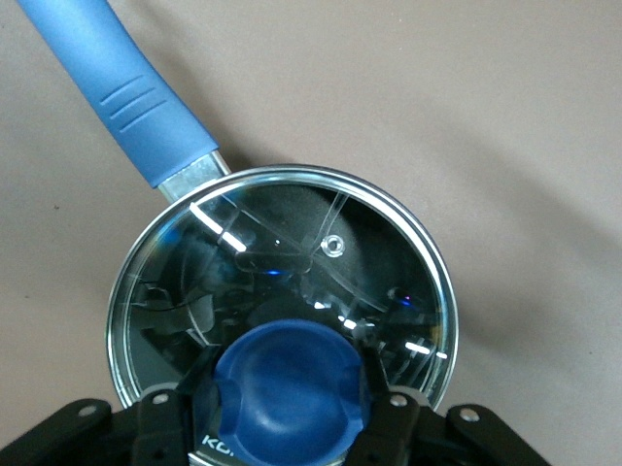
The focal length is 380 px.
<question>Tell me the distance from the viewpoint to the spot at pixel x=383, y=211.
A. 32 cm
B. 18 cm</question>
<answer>B</answer>
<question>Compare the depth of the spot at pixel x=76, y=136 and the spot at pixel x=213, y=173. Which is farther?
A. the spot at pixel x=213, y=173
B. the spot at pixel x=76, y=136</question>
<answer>B</answer>
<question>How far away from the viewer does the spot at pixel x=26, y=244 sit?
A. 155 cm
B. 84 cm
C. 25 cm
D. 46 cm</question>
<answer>C</answer>
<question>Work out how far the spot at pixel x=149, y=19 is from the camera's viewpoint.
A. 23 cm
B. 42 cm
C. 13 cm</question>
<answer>A</answer>
